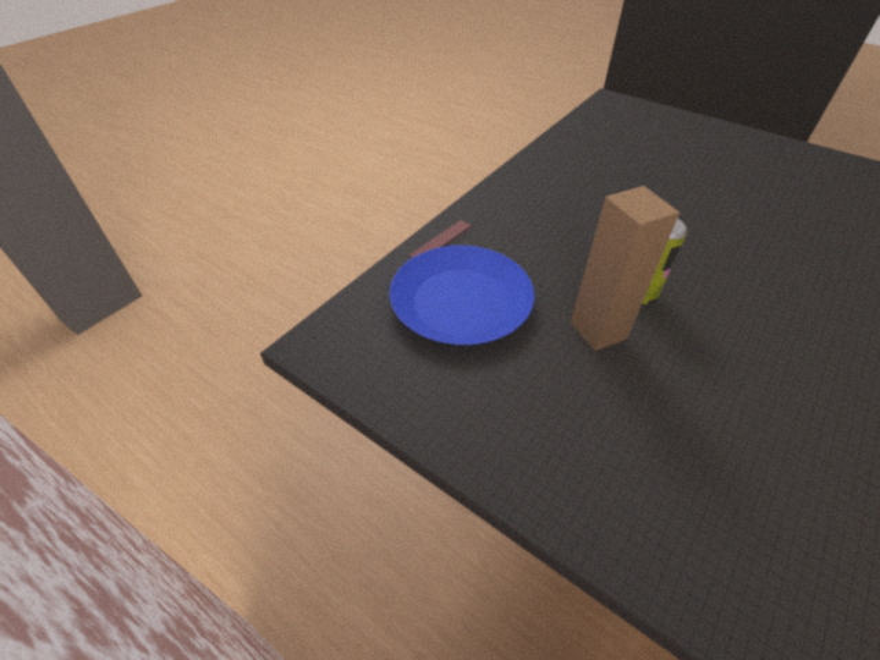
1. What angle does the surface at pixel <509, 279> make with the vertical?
59°
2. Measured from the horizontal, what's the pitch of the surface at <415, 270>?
33°
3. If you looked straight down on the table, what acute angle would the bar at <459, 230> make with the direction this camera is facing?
42°
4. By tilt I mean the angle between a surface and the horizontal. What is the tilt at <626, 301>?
90°
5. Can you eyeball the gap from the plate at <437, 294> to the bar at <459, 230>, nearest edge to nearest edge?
0.019 metres
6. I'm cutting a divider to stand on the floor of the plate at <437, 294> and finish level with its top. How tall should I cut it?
0.023 metres
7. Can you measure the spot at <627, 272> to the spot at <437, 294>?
0.295 metres
